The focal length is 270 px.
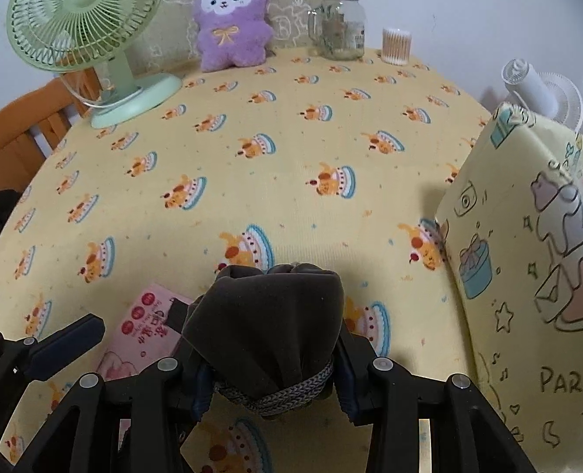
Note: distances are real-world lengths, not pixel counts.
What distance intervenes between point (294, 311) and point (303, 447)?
2.91 inches

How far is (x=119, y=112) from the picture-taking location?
31.2cm

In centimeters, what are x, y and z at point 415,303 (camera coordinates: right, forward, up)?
(7.0, 13.6, -3.6)

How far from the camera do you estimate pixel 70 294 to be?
146 millimetres

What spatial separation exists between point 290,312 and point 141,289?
11.7cm

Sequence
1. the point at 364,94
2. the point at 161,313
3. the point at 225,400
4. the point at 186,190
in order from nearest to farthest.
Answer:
the point at 225,400 → the point at 161,313 → the point at 186,190 → the point at 364,94

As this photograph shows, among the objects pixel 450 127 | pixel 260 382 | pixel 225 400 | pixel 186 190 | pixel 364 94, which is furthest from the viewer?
pixel 364 94

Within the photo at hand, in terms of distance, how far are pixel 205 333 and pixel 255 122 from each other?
0.238m

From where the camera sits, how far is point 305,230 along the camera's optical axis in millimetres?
169

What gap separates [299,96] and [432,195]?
0.202 m

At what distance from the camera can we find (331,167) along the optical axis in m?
0.207

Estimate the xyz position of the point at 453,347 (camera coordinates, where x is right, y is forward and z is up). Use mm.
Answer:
(89, 118, -59)

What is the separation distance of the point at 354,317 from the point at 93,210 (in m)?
0.233

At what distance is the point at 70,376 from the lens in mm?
109

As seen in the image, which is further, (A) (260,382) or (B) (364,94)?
(B) (364,94)

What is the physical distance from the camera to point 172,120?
0.937ft

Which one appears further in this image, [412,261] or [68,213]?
[68,213]

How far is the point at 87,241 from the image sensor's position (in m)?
0.175

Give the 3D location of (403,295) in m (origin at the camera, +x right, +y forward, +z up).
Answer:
(0.063, 0.139, -0.033)

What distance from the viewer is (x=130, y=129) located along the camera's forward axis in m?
0.290

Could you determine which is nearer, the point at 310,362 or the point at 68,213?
the point at 310,362

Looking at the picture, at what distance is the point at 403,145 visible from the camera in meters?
0.225

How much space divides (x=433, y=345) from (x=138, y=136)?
0.353 metres
